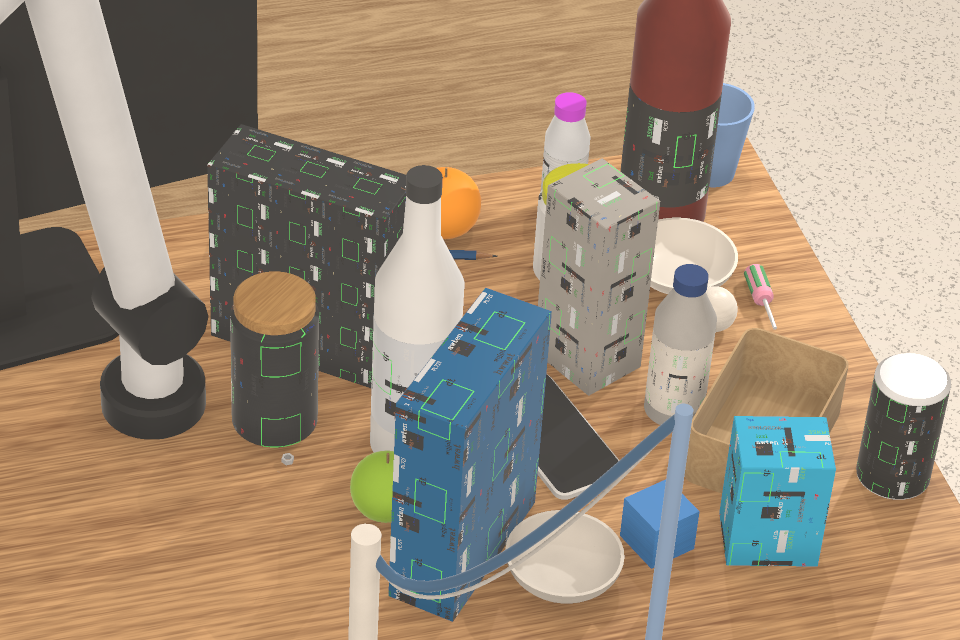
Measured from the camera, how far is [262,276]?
7.763 ft

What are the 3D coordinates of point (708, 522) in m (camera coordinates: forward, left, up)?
(2.378, -0.199, -0.176)

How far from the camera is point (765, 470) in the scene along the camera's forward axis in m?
2.265

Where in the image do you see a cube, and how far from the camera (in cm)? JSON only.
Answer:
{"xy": [648, 520], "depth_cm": 231.2}

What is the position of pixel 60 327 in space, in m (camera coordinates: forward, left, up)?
(2.512, 0.386, -0.007)

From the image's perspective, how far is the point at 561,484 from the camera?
7.851 feet

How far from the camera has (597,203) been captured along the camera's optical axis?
2386 millimetres

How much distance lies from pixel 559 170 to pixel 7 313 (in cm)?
52.9

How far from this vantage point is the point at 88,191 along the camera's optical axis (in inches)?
88.14

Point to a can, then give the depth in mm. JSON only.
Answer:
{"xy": [903, 426], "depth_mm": 2348}

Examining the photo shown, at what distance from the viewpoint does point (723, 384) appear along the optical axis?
2.458 m

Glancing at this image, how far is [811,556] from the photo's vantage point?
2335 millimetres

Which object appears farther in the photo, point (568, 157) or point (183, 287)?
point (568, 157)

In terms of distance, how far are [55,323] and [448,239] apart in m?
0.393

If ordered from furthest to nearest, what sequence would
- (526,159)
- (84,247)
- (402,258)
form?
(526,159)
(84,247)
(402,258)

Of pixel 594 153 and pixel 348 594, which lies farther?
pixel 594 153

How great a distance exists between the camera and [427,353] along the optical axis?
91.23 inches

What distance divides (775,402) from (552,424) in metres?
0.210

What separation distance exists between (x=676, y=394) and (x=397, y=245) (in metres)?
0.316
